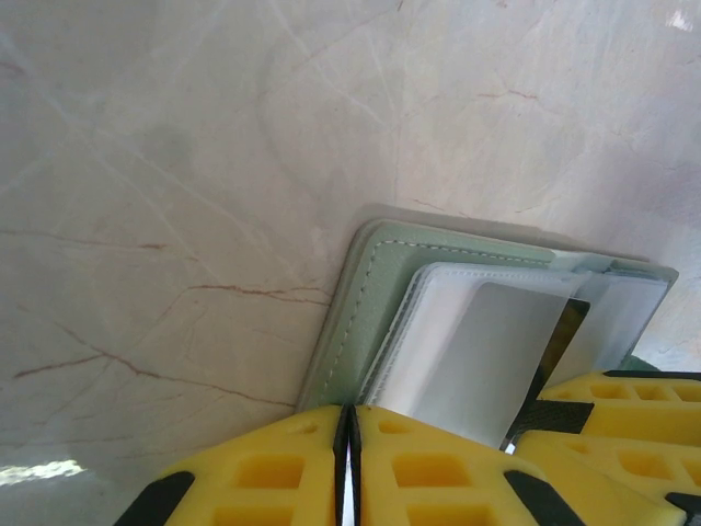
The camera is separated from the spot at pixel (548,73) by 8 cm.
Between the pale marbled table at (163,166) and the spot at pixel (243,376), the more distant from the lens is the spot at pixel (243,376).
In this image, the depth of the spot at pixel (364,385) is roughly 9 cm.
Between the spot at pixel (398,220) and the spot at pixel (633,198), the more distant from the lens is the spot at pixel (633,198).
Given the spot at pixel (347,236) and the spot at pixel (686,227), the farther one from the lens is the spot at pixel (686,227).
